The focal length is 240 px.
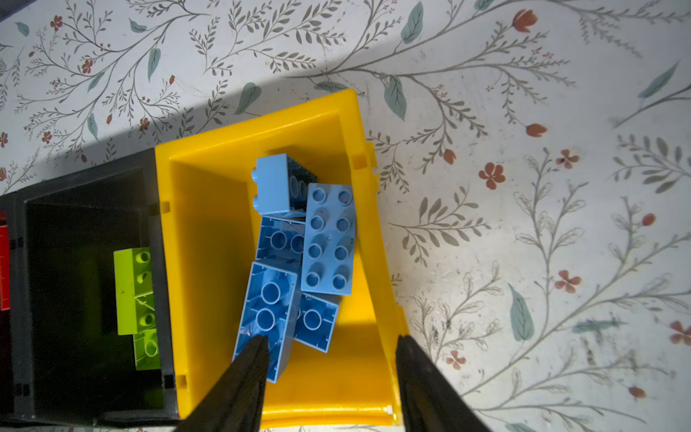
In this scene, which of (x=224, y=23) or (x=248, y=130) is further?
(x=224, y=23)

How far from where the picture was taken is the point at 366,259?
0.11 m

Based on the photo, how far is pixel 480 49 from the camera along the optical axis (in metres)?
0.18

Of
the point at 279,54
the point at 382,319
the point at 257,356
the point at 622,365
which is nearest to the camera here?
the point at 257,356

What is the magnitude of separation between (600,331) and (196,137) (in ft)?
0.89

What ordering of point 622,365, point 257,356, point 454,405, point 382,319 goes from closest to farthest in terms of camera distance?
point 454,405, point 257,356, point 382,319, point 622,365

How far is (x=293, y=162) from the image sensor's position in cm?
14.8

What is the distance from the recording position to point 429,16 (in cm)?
19.1

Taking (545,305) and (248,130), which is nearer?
(248,130)

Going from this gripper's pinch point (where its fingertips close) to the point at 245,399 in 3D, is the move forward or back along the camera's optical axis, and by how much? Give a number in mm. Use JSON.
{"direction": "back", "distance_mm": 20}

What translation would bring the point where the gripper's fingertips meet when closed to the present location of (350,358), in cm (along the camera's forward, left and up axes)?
(8.5, -1.1, -5.1)

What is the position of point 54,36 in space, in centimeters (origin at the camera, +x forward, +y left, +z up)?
(28.3, 32.9, 19.3)

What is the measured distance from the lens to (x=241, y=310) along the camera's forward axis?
17.6 cm

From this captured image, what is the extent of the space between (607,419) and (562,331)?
0.05 meters

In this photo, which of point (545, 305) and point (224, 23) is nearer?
point (545, 305)

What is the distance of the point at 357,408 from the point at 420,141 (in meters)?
0.17

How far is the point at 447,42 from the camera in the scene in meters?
0.19

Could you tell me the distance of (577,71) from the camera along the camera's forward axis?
0.17 meters

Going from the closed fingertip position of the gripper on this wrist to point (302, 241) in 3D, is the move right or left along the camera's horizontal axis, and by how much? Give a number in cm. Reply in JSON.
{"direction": "left", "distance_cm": 2.5}

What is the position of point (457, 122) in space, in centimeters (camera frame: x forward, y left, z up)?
(18.1, -9.2, 6.2)

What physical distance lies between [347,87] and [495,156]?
124 millimetres

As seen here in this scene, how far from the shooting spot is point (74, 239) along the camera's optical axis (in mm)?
187

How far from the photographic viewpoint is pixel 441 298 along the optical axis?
177mm

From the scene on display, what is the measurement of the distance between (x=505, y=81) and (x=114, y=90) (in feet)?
1.22

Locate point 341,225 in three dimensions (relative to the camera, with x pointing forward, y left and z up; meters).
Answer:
(0.150, -0.004, -0.008)

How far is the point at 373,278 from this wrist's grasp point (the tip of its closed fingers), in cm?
3.3

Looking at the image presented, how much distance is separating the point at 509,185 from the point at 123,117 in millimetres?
363
